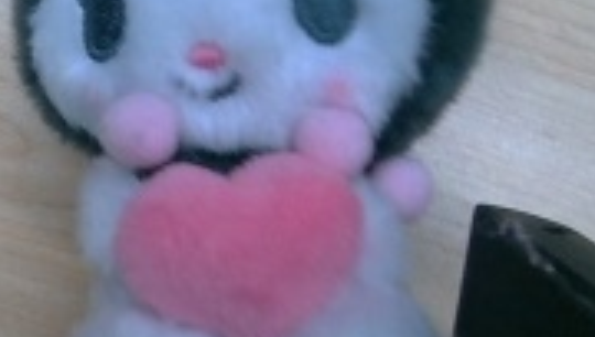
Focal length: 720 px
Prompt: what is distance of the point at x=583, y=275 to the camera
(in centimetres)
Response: Its depth is about 8.3 centimetres.

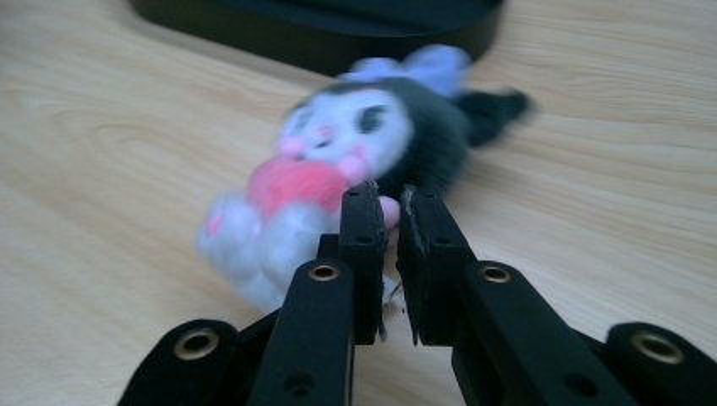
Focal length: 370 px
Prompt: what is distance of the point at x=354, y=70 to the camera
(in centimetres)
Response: Its depth is about 20.4 centimetres.

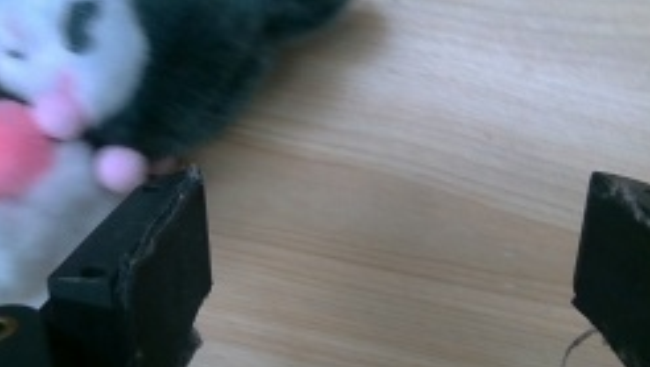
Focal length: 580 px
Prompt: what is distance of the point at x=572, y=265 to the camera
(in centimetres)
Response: Its depth is about 15.0 centimetres.

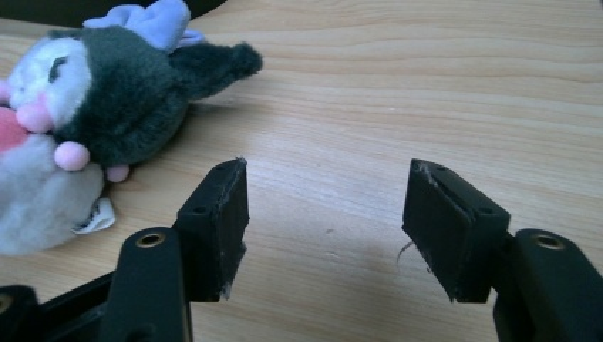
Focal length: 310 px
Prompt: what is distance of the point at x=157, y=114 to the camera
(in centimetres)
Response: Its depth is about 12.0 centimetres.

